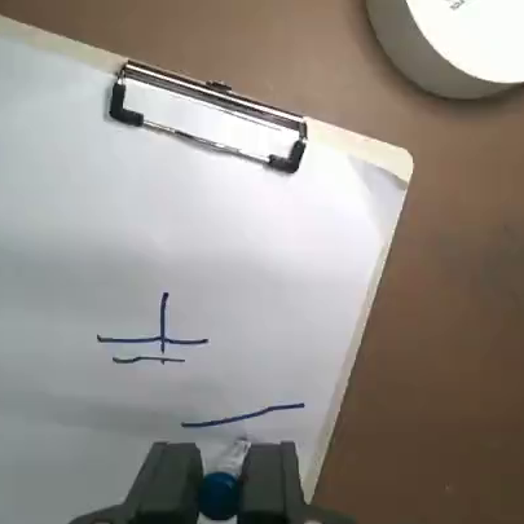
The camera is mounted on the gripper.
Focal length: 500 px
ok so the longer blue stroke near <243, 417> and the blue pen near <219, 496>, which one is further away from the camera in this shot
The longer blue stroke
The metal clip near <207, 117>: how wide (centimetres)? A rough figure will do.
3 cm
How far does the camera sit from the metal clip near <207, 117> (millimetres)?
242 mm
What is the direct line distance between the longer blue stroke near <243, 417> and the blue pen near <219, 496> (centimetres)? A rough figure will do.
15 cm
